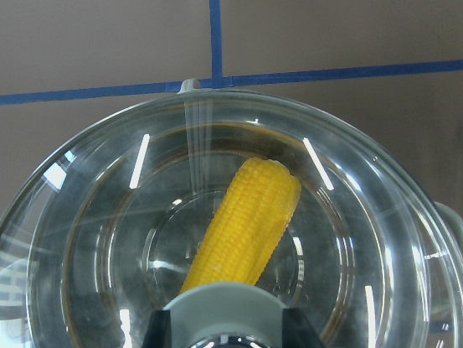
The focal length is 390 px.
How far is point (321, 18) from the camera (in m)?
0.365
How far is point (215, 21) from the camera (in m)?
0.372
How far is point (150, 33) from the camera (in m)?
0.376
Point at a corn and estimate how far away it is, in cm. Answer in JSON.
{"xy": [254, 216], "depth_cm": 26.9}
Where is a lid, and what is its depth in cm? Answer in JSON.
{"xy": [91, 250], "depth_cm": 27.0}
